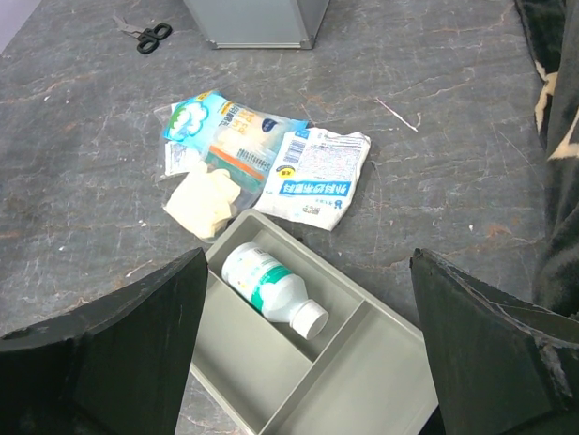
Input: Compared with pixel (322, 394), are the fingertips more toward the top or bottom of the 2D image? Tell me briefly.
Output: The fingertips are closer to the top edge than pixel (322, 394).
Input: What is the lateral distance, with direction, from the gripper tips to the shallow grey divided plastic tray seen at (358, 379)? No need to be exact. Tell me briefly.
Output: 4 cm right.
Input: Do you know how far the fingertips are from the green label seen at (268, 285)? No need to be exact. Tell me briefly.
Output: 20 cm in a straight line.
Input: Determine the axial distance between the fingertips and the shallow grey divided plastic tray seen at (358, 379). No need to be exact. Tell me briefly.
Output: It's 2 cm.
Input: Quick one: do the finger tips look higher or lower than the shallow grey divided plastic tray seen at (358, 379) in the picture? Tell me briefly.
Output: In the picture, the finger tips appear higher than the shallow grey divided plastic tray seen at (358, 379).
